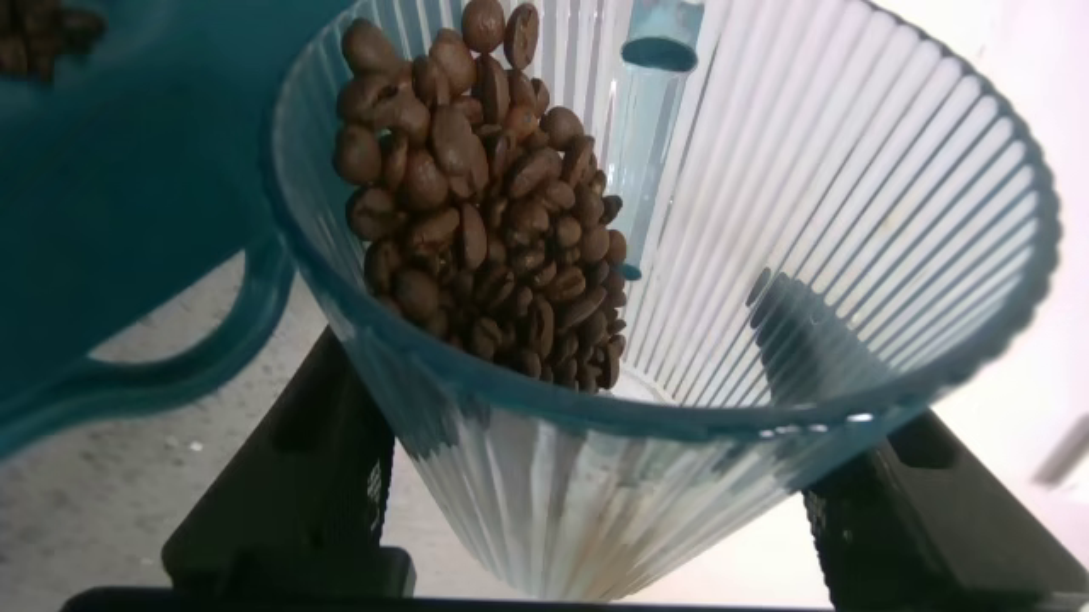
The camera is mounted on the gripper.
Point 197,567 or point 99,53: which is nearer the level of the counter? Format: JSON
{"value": "point 99,53"}
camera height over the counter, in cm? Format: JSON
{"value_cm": 16.8}
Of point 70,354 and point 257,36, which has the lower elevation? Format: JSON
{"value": "point 257,36"}
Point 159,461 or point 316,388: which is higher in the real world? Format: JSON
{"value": "point 316,388"}
